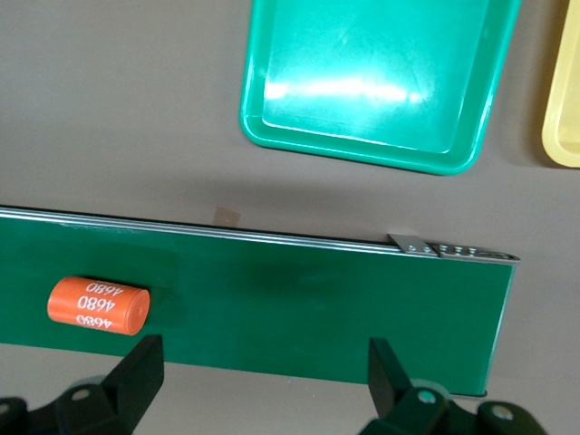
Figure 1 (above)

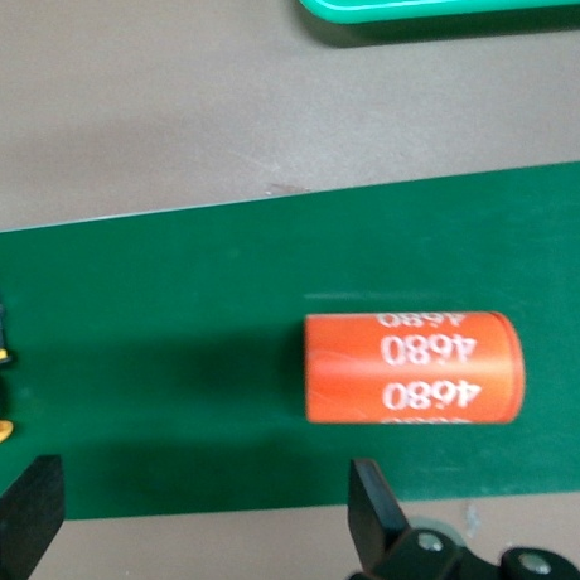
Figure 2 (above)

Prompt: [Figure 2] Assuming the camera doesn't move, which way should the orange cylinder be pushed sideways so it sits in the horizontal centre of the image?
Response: Left.

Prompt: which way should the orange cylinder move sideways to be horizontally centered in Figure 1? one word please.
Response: Right.

